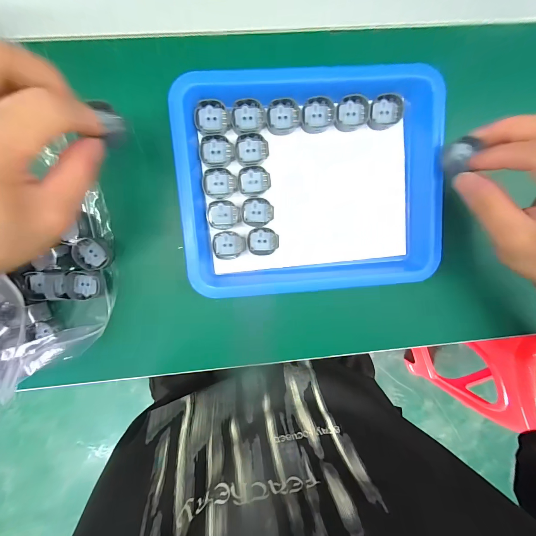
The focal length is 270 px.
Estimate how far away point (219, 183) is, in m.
0.23
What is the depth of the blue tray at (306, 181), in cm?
23.3
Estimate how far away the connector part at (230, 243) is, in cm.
23.8
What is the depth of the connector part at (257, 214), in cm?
23.4
